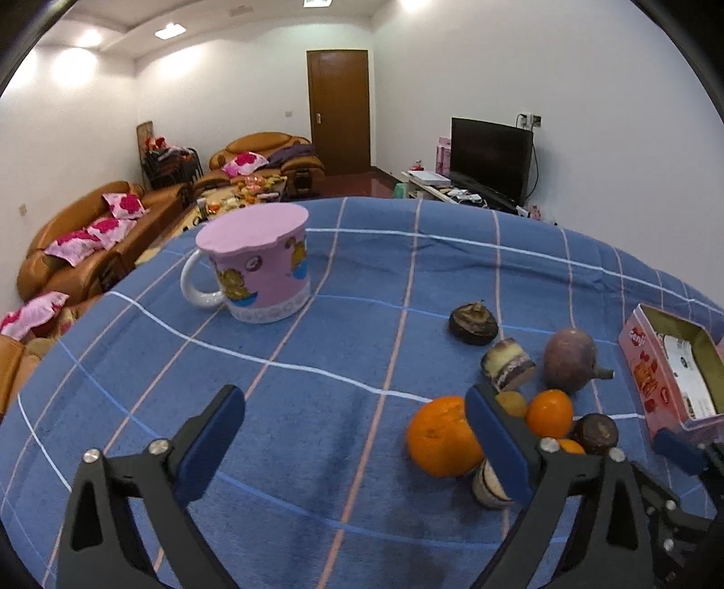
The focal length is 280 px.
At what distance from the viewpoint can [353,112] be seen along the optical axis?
11.073ft

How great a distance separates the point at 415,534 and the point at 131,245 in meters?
2.297

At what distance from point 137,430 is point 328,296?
0.690ft

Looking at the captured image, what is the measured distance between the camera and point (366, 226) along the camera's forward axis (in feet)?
0.990

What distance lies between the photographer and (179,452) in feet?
0.197

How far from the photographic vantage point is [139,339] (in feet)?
0.678

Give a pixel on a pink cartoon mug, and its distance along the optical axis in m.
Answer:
(258, 263), 0.202 m

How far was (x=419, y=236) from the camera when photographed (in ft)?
0.929

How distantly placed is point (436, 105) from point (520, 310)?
2619mm

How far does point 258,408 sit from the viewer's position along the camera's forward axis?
0.169 meters

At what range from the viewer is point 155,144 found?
8.390 ft

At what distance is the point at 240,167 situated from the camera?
269.7cm

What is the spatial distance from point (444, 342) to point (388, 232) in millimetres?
140

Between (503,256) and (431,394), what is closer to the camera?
(431,394)

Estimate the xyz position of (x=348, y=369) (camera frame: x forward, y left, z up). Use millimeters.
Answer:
(196, 4, -43)

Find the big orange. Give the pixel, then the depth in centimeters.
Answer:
[441, 435], 12.4 centimeters

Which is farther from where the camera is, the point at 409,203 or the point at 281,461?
the point at 409,203

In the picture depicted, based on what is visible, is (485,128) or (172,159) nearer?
(485,128)

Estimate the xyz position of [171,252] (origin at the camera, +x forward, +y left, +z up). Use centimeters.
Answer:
(29.6, 23.5, 7.5)
